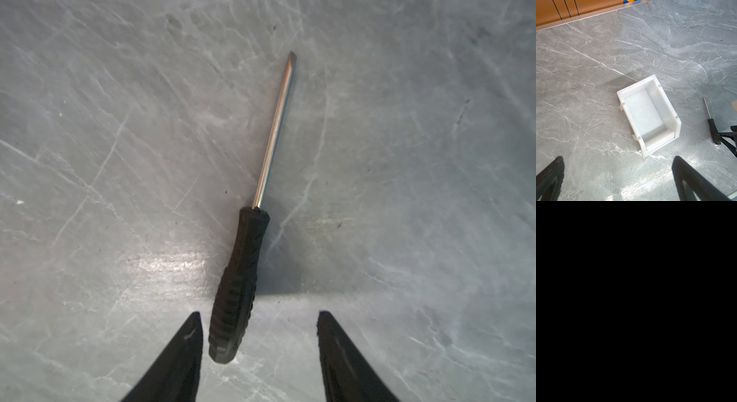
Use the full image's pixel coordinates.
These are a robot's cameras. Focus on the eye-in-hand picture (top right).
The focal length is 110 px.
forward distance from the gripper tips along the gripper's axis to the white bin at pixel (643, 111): 24.8cm
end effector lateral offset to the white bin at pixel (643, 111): 7.3cm right
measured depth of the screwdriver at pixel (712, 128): 35.8cm
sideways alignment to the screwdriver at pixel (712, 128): 29.4cm right
